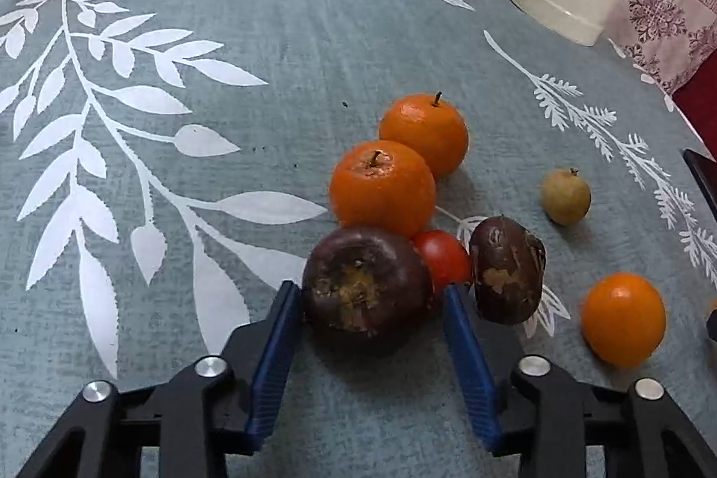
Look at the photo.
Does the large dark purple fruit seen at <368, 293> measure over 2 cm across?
Yes

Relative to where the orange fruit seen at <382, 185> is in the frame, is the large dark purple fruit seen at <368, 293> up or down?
Down

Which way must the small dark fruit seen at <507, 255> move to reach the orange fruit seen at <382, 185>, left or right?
Left

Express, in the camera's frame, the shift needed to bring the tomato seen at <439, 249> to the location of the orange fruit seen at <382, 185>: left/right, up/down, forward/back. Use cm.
Left by 1.9 cm, then up by 2.1 cm, then forward by 0.4 cm

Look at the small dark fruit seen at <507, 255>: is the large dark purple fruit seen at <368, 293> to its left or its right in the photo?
Left

